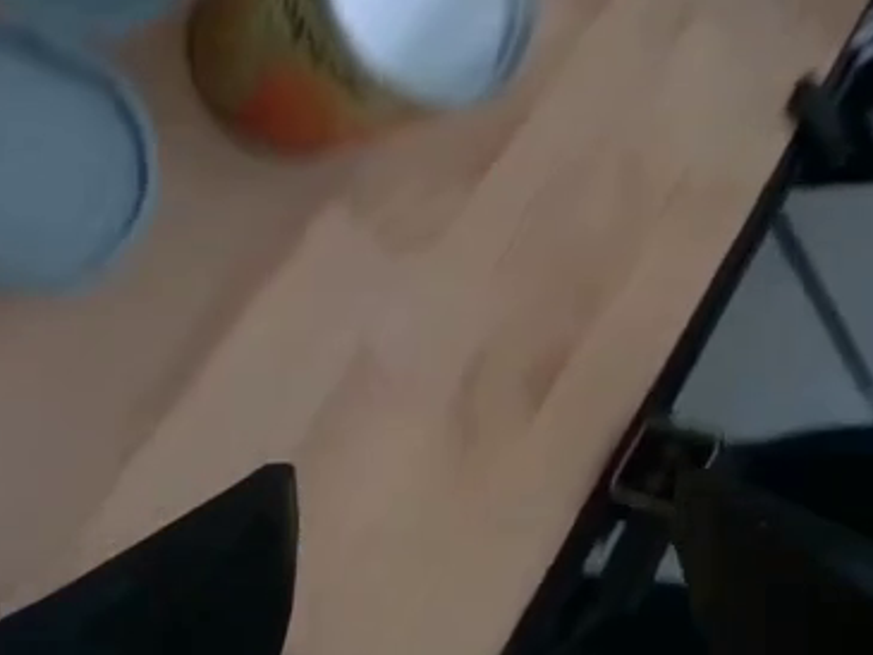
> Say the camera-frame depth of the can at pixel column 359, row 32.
about 18.5 centimetres
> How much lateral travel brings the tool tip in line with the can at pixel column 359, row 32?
2.6 centimetres left
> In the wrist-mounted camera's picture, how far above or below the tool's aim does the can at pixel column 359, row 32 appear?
6.8 centimetres up
